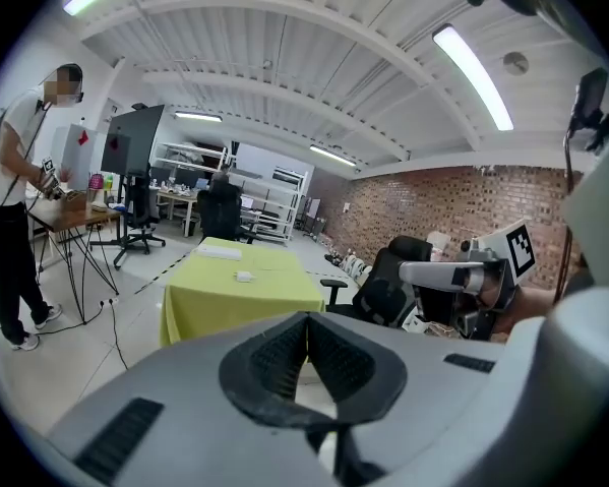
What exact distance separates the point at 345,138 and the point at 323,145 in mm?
1079

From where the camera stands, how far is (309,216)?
6.405m

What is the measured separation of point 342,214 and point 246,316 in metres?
4.537

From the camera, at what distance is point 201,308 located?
463 mm

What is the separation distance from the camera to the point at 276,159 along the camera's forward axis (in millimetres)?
5446

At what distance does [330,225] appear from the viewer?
5.220 metres

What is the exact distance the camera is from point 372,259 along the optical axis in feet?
10.058

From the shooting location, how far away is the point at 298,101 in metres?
1.897

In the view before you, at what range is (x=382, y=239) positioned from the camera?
2.908 meters

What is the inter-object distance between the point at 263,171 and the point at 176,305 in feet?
19.776

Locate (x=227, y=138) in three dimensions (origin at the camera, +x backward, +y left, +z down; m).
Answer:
(-3.594, 2.227, -2.986)

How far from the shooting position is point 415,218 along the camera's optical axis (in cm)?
225.4

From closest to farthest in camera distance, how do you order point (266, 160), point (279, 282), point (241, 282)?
point (241, 282) < point (279, 282) < point (266, 160)

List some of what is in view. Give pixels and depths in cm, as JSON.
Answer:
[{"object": "table", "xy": [214, 299], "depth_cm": 47.1}]

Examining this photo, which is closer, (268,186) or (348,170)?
(268,186)

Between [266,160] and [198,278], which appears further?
[266,160]

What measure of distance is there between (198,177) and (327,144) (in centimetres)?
325.5

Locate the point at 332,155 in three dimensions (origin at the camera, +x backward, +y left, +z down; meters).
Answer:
(-3.152, -0.646, -2.012)
